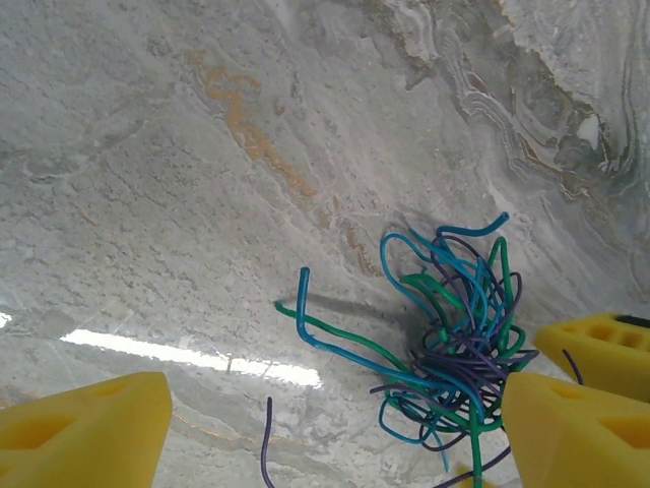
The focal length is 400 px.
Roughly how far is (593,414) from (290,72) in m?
0.148

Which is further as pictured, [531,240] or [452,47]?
[531,240]

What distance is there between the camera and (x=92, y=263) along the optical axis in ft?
0.473

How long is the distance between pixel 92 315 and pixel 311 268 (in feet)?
0.289

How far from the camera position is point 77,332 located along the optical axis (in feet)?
0.481

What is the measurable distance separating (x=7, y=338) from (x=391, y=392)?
0.170m

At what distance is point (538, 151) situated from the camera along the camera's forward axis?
226 mm

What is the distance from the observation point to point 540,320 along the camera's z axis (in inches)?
10.08

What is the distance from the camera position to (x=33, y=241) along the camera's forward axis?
0.135 meters

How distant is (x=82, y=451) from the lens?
6.4 centimetres

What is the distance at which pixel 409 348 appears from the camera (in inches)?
8.44

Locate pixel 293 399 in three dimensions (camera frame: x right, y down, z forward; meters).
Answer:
(-0.018, 0.074, 0.190)

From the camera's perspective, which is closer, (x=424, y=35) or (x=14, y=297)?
(x=14, y=297)

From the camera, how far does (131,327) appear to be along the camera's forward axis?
0.505 ft

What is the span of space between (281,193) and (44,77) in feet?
0.293

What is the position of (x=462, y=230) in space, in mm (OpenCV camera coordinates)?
(71, -8, 212)

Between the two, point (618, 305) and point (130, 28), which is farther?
point (618, 305)

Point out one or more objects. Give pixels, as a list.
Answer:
- cables (457, 336)
